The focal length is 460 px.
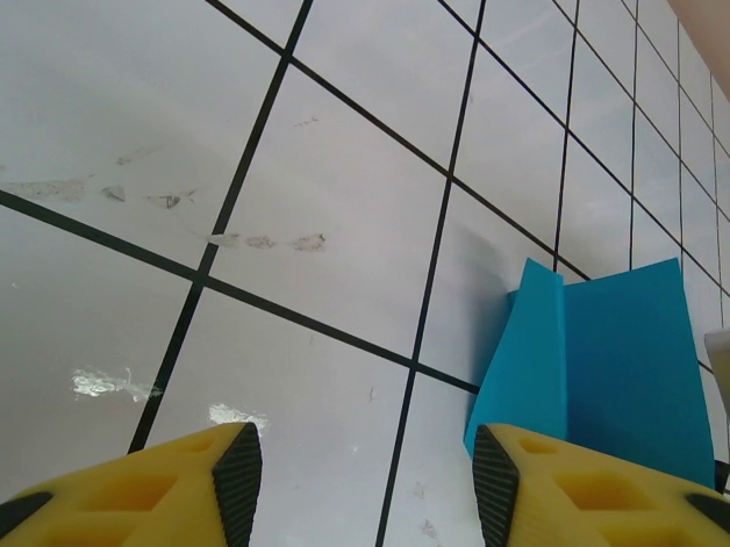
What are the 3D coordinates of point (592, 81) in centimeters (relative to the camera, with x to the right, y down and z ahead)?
(18.0, -15.2, 36.4)

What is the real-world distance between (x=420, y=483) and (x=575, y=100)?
29.5 cm

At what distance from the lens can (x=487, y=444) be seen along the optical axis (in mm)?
85

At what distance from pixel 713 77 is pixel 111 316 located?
73.8 cm

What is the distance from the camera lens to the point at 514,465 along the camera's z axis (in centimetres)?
7.2

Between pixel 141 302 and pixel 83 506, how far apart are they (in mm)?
88

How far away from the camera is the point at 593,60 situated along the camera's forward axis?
14.62 inches

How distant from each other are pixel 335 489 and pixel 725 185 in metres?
0.612

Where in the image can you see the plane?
[607,367]

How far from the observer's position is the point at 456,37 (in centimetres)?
26.1

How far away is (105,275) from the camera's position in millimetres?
135

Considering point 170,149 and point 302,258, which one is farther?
point 302,258

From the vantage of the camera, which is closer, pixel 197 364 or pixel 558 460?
pixel 558 460

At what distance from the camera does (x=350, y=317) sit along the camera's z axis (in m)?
0.186

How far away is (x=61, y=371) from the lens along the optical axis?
0.124 m

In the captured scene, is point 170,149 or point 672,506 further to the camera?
point 170,149

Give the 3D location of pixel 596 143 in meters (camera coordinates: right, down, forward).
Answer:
(0.177, -0.099, 0.351)

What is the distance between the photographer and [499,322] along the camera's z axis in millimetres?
245
